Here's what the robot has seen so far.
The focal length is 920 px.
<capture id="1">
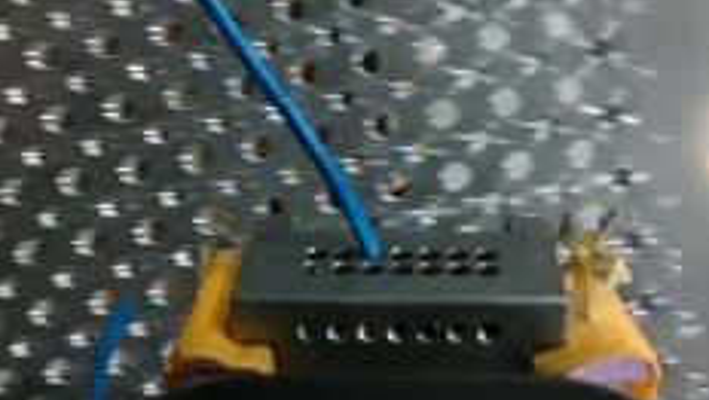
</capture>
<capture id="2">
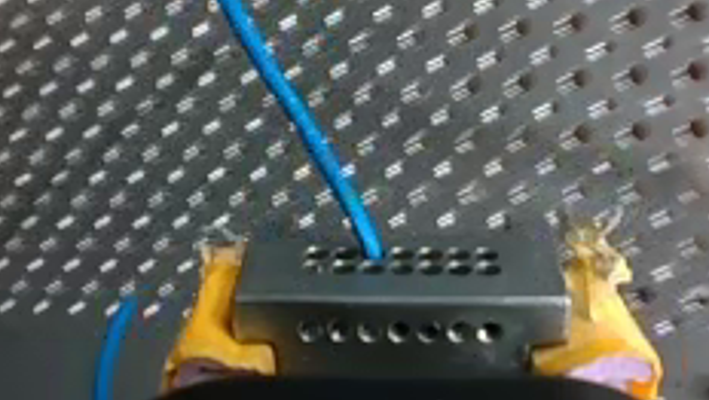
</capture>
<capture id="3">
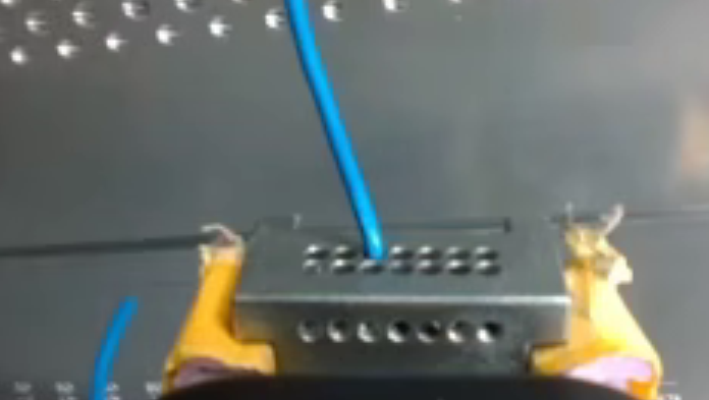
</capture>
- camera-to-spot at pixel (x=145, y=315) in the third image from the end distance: 12 inches
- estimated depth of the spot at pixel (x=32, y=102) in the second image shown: 17 inches
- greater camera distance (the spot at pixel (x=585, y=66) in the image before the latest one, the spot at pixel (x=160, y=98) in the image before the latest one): The spot at pixel (x=160, y=98) in the image before the latest one
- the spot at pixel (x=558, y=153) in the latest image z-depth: 11 inches
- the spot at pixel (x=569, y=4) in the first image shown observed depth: 11 inches
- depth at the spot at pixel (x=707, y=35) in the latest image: 10 inches
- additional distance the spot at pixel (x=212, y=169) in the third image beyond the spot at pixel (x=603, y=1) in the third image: 2 inches
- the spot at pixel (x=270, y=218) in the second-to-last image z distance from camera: 15 inches
